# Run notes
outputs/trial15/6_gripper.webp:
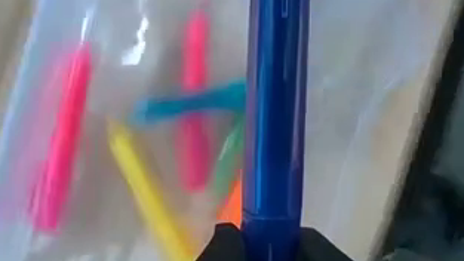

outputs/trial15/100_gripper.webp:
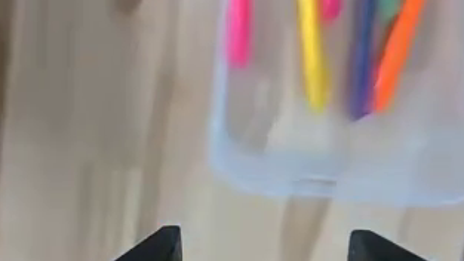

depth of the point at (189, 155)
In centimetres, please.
30.2 centimeters
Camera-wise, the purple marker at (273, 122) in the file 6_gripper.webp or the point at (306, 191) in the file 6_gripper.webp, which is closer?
the purple marker at (273, 122) in the file 6_gripper.webp
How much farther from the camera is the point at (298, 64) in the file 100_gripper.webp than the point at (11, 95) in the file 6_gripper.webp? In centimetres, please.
7.8 centimeters
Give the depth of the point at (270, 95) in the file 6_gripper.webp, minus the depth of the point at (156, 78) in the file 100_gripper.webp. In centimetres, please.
-20.2 centimeters
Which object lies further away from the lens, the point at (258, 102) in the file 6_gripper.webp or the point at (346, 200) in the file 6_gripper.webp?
the point at (346, 200) in the file 6_gripper.webp
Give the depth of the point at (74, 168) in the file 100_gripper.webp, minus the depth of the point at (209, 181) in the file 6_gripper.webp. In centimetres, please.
5.2 centimeters
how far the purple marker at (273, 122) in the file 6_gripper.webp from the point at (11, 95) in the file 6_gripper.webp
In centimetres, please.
17.2 centimeters
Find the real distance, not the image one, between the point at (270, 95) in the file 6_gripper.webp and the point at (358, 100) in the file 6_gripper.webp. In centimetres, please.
18.7 centimeters
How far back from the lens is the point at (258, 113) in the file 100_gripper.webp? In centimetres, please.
30.3 centimeters
